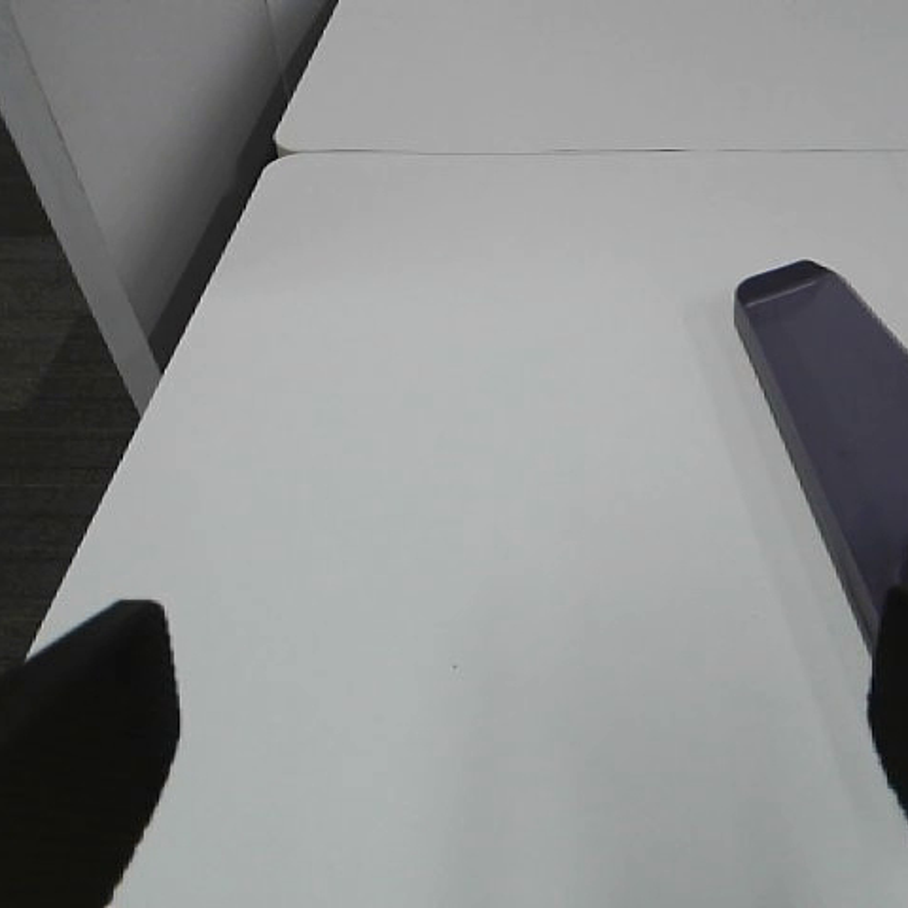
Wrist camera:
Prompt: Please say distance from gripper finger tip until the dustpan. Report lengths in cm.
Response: It's 40.2 cm.

